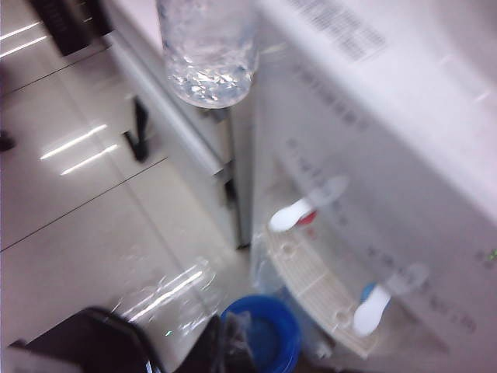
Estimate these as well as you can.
If this photo were printed across a two-page spread, which page would the white lever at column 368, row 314 be on, left or right? Answer: right
Which side should I shove the white lever from, left or right, so it slides out of the frame across the more distant side edge? Answer: right
